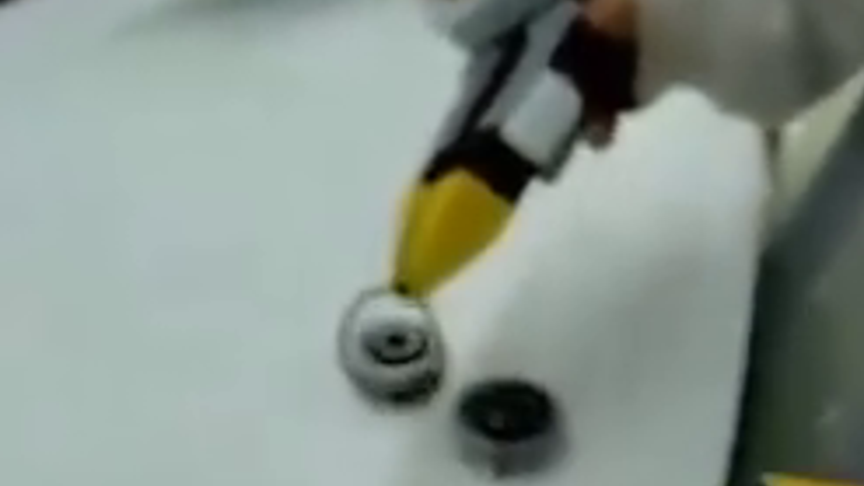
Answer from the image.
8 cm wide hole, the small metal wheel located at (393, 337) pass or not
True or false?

true

